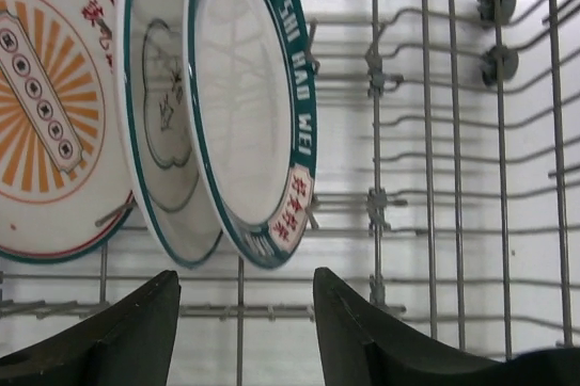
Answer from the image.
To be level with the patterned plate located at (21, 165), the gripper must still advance 10.0 cm.
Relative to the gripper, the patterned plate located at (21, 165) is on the left.
